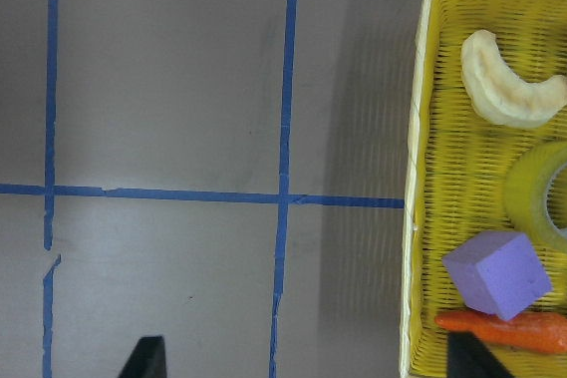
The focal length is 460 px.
Operator: How far forward until the jaws are level with the tape at (531,177)? (Unit: cm) Round it. Return JSON.
Robot: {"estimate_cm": 29}
Operator: Which vertical way does the arm shift, in its camera's picture, to aim straight at the tape at (531,177)? Return JSON.
Robot: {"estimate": "up"}
Operator: gripper has to go left to reach the tape at (531,177)? Return JSON.
Robot: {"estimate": false}
